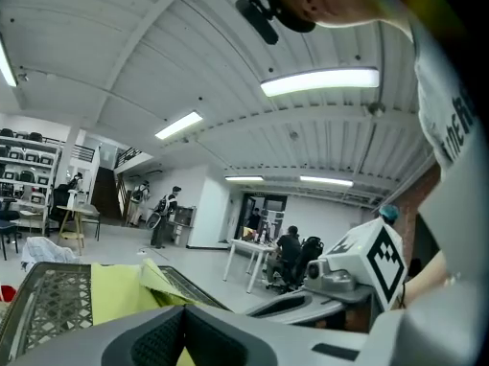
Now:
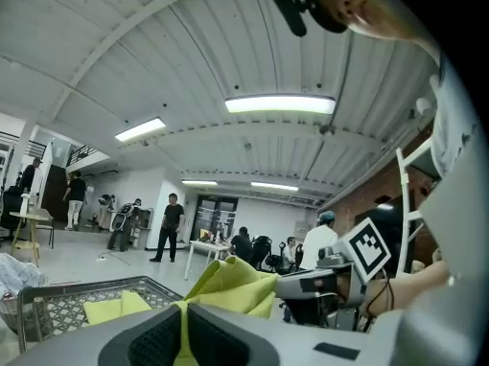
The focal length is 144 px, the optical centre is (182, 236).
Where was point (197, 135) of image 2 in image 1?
[237, 127]
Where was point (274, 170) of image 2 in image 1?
[325, 162]
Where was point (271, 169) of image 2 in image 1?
[322, 161]
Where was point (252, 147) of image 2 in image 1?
[298, 136]
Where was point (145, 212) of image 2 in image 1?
[187, 210]
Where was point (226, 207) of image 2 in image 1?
[274, 206]
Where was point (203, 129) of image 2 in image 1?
[244, 120]
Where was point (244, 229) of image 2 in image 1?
[293, 229]
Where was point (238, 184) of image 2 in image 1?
[286, 180]
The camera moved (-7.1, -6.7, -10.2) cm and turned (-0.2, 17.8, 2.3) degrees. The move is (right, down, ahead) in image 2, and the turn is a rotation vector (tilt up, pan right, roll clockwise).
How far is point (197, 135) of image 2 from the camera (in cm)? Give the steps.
Match in image 1: (237, 127)
Lens distortion: too large to triangulate
Estimated depth ≈ 235.8 cm
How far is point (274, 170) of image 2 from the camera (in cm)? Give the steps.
Match in image 1: (325, 162)
Lens distortion: too large to triangulate
Estimated depth ≈ 309.2 cm
